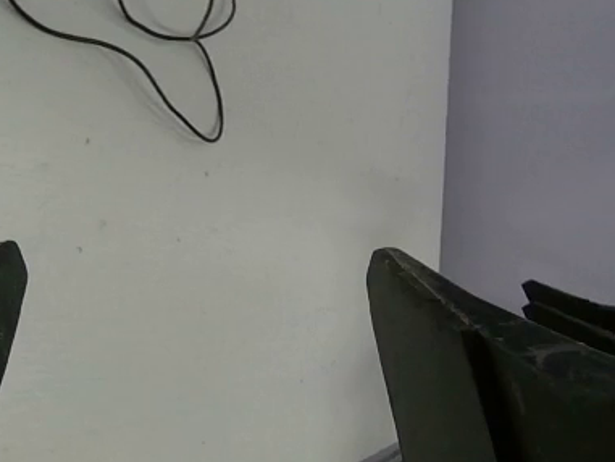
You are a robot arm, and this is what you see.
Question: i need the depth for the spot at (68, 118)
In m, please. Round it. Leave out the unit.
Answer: 0.30

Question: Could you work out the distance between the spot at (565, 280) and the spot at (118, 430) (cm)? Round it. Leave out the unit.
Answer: 72

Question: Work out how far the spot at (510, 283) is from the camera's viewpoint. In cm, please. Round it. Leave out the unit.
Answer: 94

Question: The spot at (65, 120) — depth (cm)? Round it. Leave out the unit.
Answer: 30

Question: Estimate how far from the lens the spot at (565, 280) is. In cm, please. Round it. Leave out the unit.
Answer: 91

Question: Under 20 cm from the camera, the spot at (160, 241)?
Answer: no

